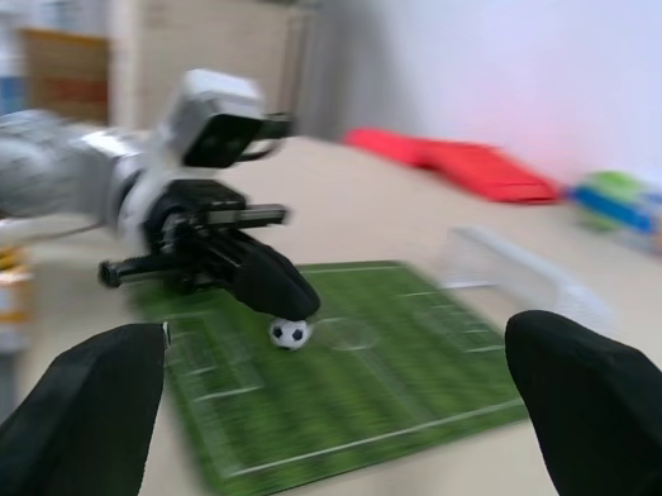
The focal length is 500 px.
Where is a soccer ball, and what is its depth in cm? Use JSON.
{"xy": [290, 334], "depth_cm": 27.3}
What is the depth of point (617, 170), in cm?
75.9
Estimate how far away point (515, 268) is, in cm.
34.9
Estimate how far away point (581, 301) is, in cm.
31.5
